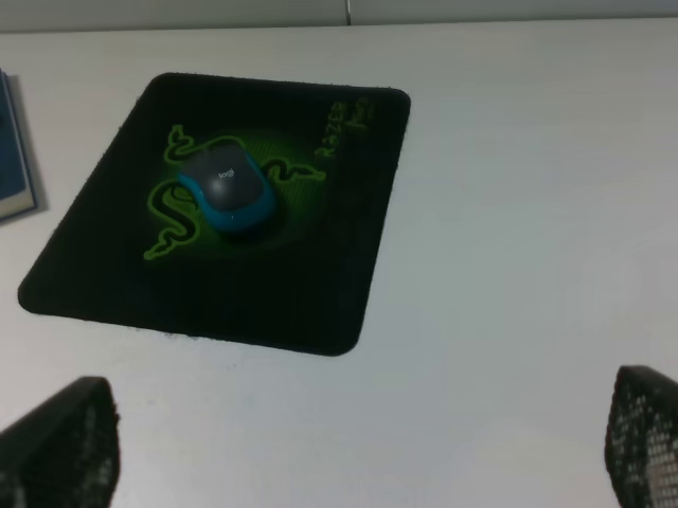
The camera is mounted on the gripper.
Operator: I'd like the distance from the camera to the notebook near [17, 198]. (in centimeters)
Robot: Looks like 50.9 cm.
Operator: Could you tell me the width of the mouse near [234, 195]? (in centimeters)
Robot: It's about 5.4 cm across.
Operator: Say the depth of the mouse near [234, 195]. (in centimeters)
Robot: Around 46.5 cm.
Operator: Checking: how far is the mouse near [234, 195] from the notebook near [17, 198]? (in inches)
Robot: approx 7.2 in
